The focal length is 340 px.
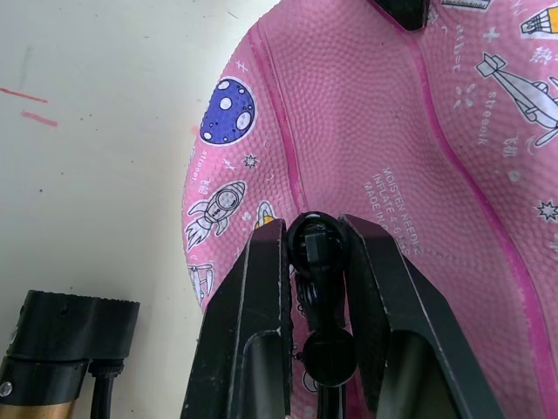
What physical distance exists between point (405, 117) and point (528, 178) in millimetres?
43

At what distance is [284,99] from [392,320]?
3.44 inches

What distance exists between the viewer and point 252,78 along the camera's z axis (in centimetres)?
12.2

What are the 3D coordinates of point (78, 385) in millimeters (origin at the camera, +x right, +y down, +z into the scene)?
(-85, 76, 144)

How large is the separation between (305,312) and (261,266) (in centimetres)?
2.7

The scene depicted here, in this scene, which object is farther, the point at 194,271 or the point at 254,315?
the point at 194,271

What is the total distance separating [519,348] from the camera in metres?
0.078

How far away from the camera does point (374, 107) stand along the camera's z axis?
0.118m

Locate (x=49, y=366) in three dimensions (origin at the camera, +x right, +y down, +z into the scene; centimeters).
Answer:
(-9.1, 6.3, 13.4)

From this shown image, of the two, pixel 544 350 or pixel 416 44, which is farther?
pixel 416 44

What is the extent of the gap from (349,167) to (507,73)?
0.052m

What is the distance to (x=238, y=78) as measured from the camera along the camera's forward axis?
123 mm

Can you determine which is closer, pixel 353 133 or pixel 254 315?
pixel 254 315

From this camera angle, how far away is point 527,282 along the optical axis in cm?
7.9

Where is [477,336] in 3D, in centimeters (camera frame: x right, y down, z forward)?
(5.0, 3.2, 8.4)

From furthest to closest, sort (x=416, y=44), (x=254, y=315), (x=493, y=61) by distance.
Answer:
(x=416, y=44), (x=493, y=61), (x=254, y=315)

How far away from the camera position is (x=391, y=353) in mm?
61

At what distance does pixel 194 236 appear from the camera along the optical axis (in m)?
0.118

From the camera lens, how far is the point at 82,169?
0.176 m

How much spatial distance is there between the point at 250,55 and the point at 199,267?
7.7 cm

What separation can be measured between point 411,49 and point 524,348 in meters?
0.091

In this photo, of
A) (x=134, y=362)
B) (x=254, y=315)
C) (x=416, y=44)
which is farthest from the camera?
(x=134, y=362)

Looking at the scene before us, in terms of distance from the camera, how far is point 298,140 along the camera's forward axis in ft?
0.403
